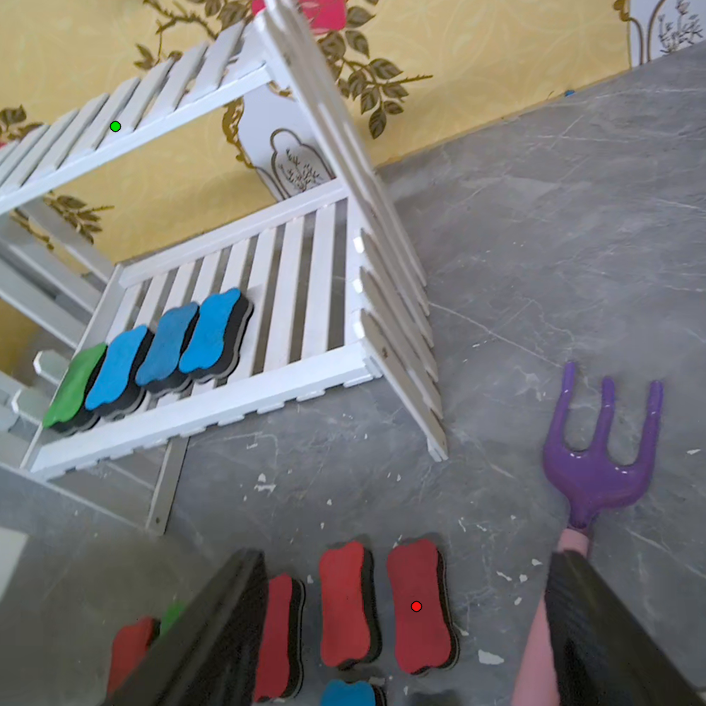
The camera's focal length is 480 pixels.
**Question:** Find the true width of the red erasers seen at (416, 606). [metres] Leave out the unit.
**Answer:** 0.036

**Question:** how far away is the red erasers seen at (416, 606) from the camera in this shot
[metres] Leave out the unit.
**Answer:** 0.310

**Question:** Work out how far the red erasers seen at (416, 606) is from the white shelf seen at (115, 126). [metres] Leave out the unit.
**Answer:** 0.349

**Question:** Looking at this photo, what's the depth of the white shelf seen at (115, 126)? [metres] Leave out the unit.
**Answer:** 0.305

